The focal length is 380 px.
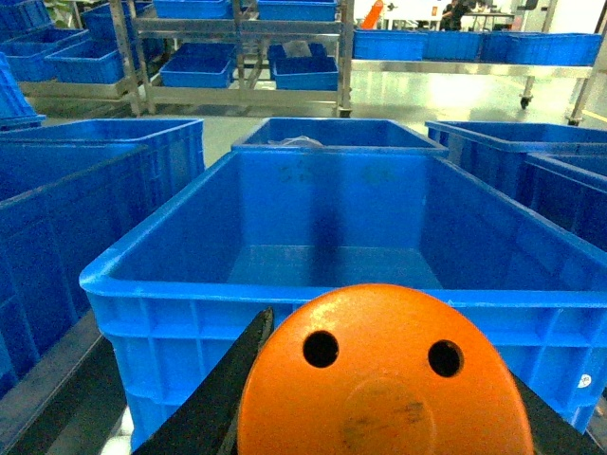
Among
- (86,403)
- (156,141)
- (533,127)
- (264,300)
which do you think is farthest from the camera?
(533,127)

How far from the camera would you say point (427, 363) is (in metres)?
0.062

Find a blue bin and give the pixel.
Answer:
[332, 285]

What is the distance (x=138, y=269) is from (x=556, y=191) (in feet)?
1.826

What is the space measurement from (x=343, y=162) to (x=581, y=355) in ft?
1.414

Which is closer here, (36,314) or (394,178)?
(36,314)

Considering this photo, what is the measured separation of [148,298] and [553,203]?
56.5 cm

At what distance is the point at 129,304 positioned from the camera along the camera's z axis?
0.201 meters

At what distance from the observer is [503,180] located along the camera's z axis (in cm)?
65.4

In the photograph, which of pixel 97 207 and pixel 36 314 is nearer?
pixel 36 314

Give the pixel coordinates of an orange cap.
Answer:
(384,374)

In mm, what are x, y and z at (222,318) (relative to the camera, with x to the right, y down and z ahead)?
(-46, 44, 201)

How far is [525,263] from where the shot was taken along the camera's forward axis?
320mm

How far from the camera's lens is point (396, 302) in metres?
0.067

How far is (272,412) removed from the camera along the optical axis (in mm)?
61

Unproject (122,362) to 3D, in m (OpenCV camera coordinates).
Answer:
(-0.111, 0.075, 0.224)

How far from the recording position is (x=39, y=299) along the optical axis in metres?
0.366

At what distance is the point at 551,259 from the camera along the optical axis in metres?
0.289

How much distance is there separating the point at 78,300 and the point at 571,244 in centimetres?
48.0
